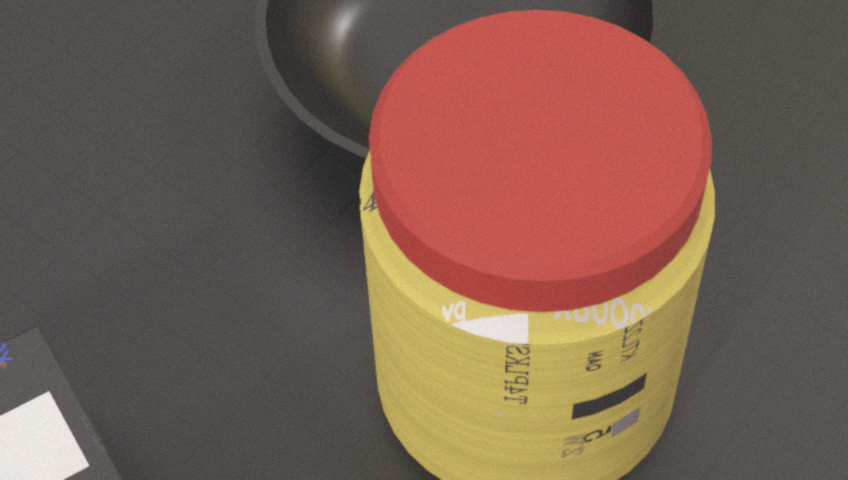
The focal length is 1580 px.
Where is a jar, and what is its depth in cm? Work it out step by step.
Position in the image: (534, 246)
Edge pixels: (364, 245), (707, 245)
Size in the image = 707 - 364 = 343 px
True size ~ 6.8 cm
Depth = focal length * true size / size in the image = 1580 * 6.8 / 343 = 31.3 cm
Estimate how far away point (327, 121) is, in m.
0.413
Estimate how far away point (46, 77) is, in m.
0.446
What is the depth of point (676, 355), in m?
0.339
